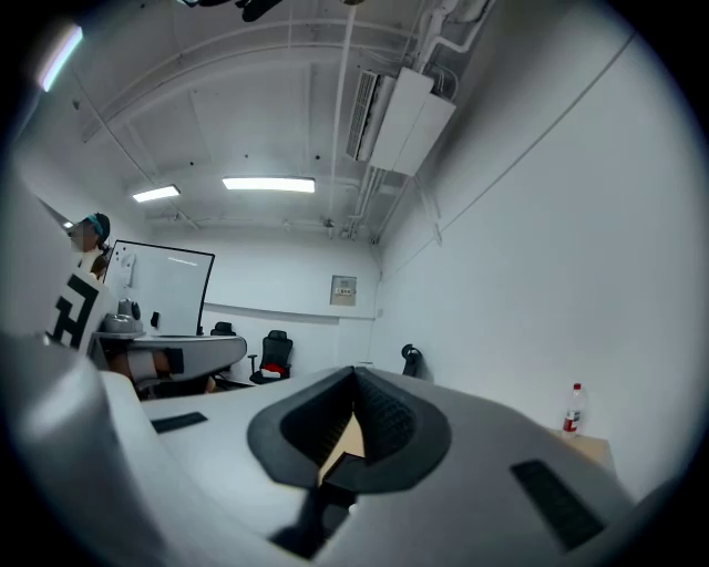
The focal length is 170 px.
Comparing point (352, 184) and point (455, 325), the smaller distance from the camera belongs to point (455, 325).
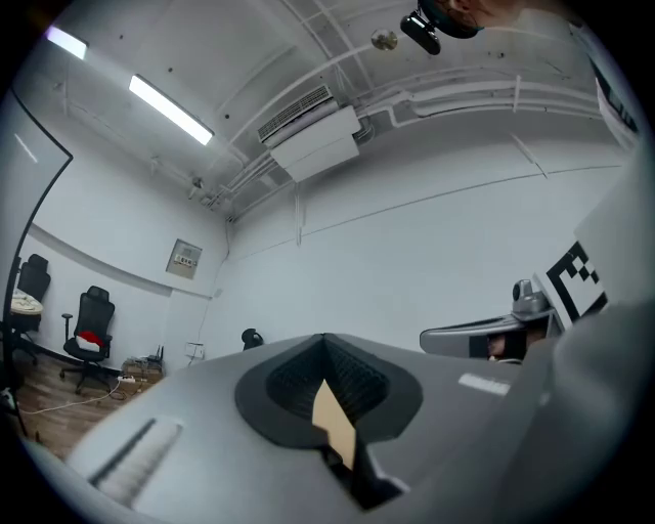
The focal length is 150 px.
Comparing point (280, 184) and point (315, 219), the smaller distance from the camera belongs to point (315, 219).
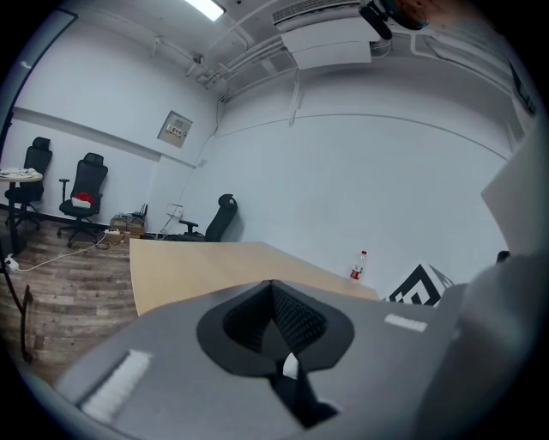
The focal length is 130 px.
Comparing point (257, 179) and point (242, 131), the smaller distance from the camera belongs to point (257, 179).
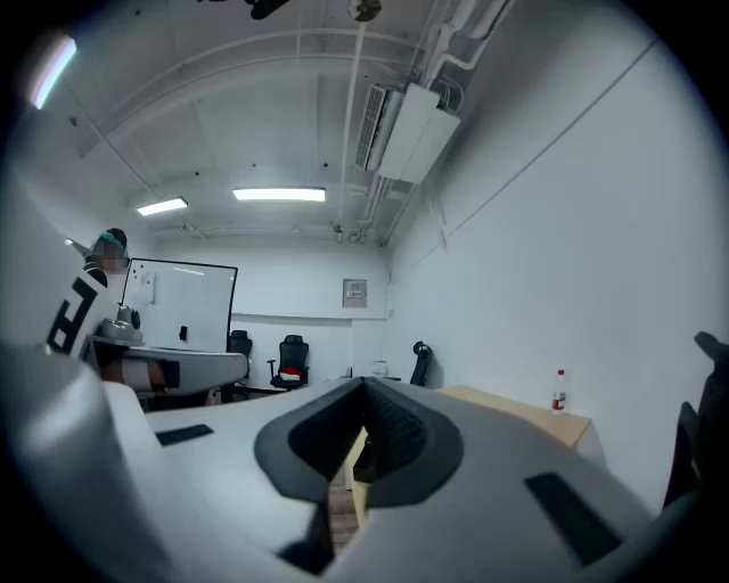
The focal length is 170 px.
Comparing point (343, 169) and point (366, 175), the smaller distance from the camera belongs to point (343, 169).
